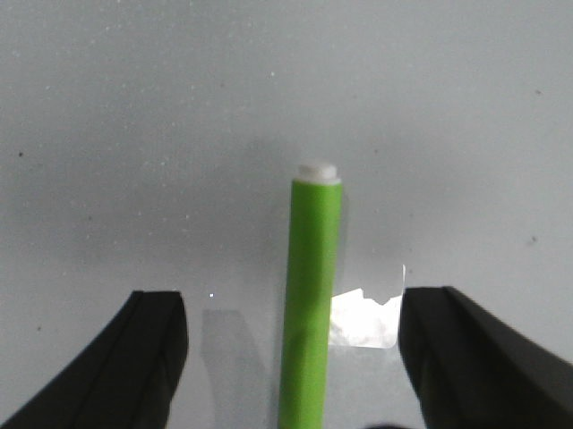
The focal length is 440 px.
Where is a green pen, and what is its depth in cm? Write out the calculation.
Position in the image: (317, 187)
Edge pixels: (286, 294), (331, 297)
Size in the image = sqrt((331 - 286)**2 + (297 - 294)**2) = 45 px
Real size ~ 1.5 cm
Depth = focal length * real size / size in the image = 440 * 1.5 / 45 = 14.7 cm
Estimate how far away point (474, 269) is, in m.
0.156
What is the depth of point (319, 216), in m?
0.143
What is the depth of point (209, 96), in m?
0.146
